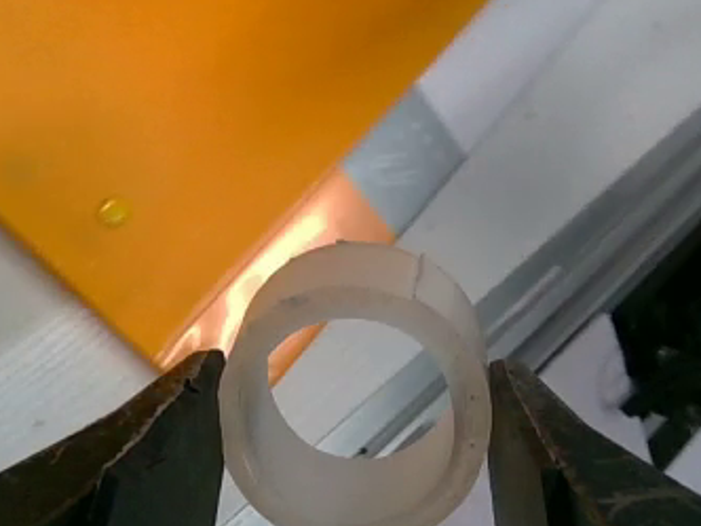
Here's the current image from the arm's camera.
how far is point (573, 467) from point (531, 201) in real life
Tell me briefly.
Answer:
It comes to 265 mm.
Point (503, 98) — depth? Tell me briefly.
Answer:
About 309 mm from the camera.
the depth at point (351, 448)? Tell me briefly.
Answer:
About 309 mm.
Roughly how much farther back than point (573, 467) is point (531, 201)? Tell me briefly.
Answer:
Point (531, 201) sits 255 mm further back.
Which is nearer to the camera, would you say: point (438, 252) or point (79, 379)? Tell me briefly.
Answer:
Going with point (79, 379).
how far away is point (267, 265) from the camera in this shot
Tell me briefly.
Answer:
Estimated at 262 mm.
